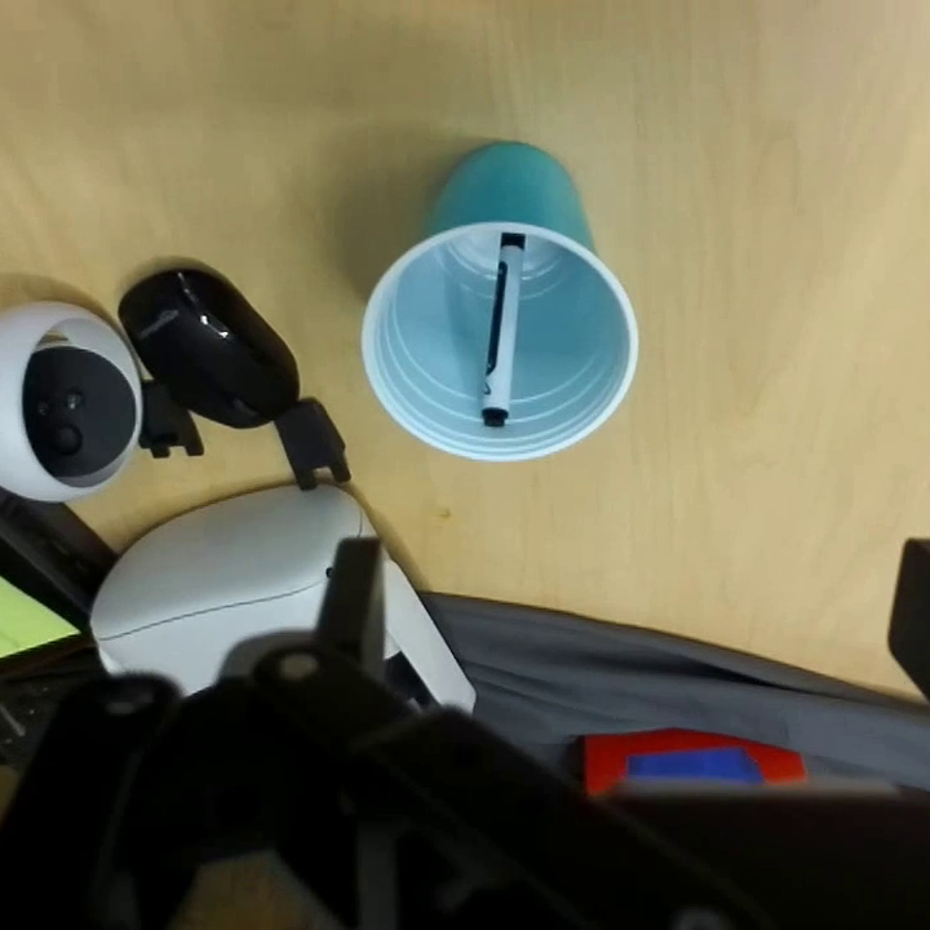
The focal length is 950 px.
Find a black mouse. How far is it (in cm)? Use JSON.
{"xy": [212, 350], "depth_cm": 43.9}
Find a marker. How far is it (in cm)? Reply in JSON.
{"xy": [505, 311], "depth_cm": 37.9}
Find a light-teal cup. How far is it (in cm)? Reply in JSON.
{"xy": [510, 191], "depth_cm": 35.1}
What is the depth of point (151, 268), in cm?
45.0
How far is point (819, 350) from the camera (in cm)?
45.5
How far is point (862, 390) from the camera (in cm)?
46.8
